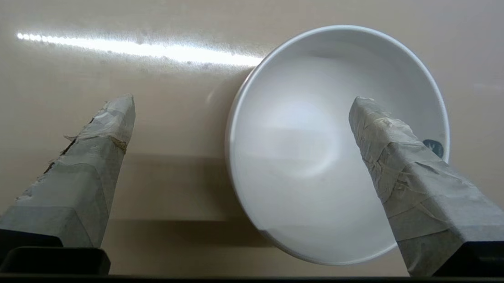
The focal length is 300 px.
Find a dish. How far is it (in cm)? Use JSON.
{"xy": [314, 136], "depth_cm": 19.2}
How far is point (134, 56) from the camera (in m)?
0.183
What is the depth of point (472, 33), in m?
0.244
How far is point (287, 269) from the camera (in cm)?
21.2
